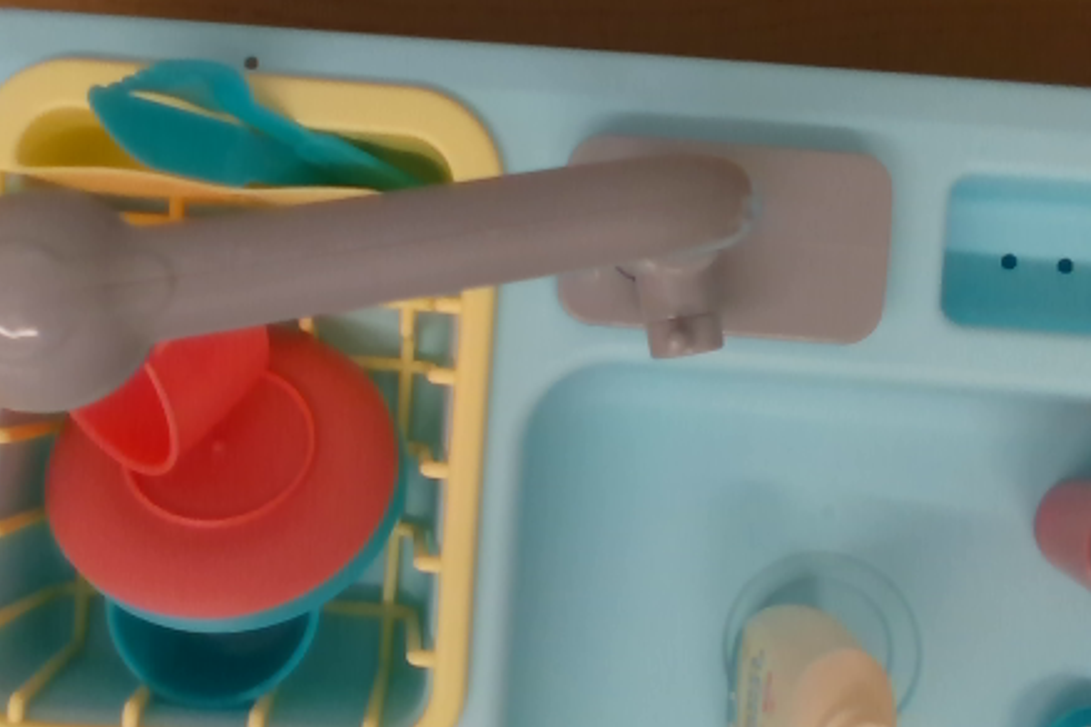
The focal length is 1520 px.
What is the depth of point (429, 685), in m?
0.405
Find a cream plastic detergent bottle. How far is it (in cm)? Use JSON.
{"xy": [810, 695], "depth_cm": 39.1}
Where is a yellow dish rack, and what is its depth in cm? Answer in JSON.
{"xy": [26, 670], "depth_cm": 42.5}
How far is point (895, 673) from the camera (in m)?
0.467
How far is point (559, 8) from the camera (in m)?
0.513
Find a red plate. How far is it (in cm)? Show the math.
Position in the image: (235, 539)
Endpoints: (75, 567), (390, 424)
Span in pixels = sqrt((390 - 75)^2 + (567 - 424)^2) = 346 px
True span ≈ 9.4 cm
Distance from the camera = focal length * true span / span in pixels = 1520 * 9.4 / 346 = 41.3 cm
